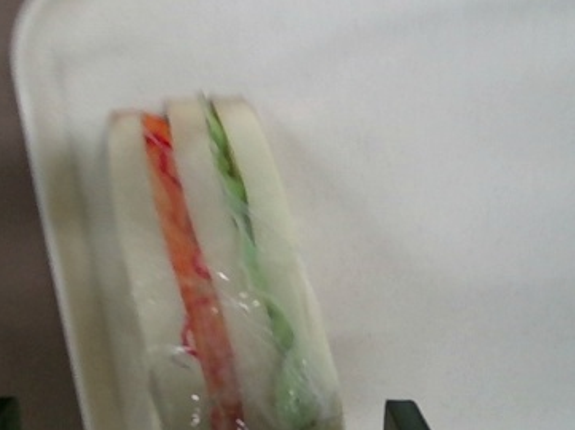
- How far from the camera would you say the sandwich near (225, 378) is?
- I'd estimate 14.7 centimeters.
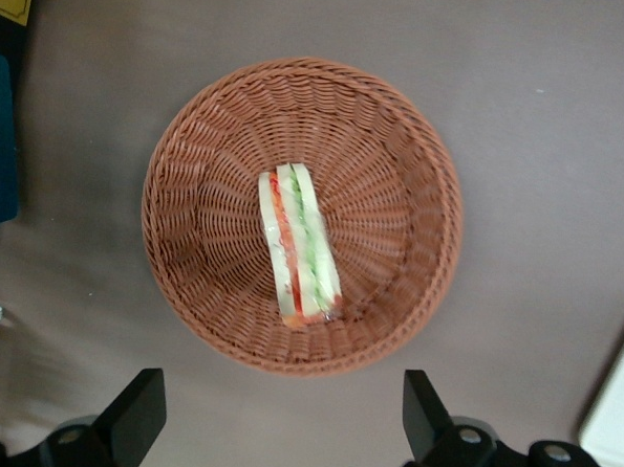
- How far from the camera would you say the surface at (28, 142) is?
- I'd estimate 43.6 centimeters.
